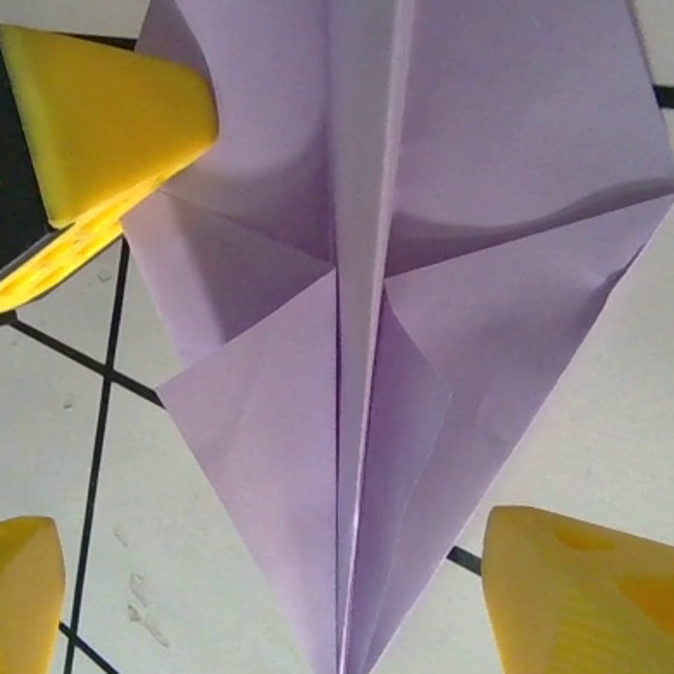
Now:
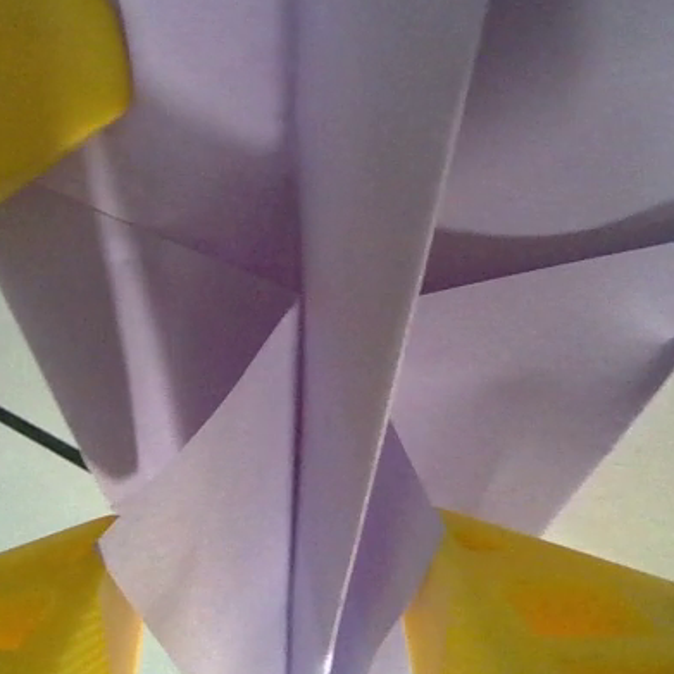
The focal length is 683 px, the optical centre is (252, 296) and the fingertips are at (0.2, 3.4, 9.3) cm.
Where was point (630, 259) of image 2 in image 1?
[568, 230]
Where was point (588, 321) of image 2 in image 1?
[541, 277]
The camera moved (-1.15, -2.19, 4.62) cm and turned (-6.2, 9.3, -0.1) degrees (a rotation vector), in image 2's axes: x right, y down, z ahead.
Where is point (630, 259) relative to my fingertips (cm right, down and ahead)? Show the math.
In image 1: (568, 230)
Lens distortion: small
Without the rotation = (568, 230) rotated by (6.2, -9.3, 0.1) degrees = (446, 161)
Disparity in x = 446 - 630 = -184 px
Pixels from centre = 446 - 252 = 194 px
Depth = (focal length × move right - pixels from centre × move ahead) / disparity = (683 × (-1.15) - 194 × 4.62) / (-184) = (-785.45 - 896.28) / (-184) = -1681.73 / (-184) = 9.1 cm
Right of the camera = (x - centre x) × depth / focal length = (630 - 252) × 9.1 / 683 = 5.0 cm
Down from the camera = (y - centre y) × depth / focal length = (259 - 296) × 9.1 / 683 = -0.5 cm
Offset = (right, down, depth) - fingertips = (5.0, -0.5, 9.1) - (0.2, 3.4, 9.3) = (4.8, -3.9, -0.2) cm
Would closing now pinch that exact spot? no
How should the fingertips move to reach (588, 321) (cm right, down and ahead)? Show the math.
In image 1: (541, 277)
Lens distortion: small
Without the rotation = (541, 277) rotated by (6.2, -9.3, 0.1) degrees = (420, 206)
Disparity in x = 420 - 588 = -168 px
Pixels from centre = 420 - 252 = 168 px
Depth = (focal length × move right - pixels from centre × move ahead) / disparity = (683 × (-1.15) - 168 × 4.62) / (-168) = (-785.45 - 776.16) / (-168) = -1561.61 / (-168) = 9.3 cm
Right of the camera = (x - centre x) × depth / focal length = (588 - 252) × 9.3 / 683 = 4.6 cm
Down from the camera = (y - centre y) × depth / focal length = (321 - 296) × 9.3 / 683 = 0.3 cm
Offset = (right, down, depth) - fingertips = (4.6, 0.3, 9.3) - (0.2, 3.4, 9.3) = (4.4, -3.1, 0.0) cm
Would closing now pinch that exact spot? no
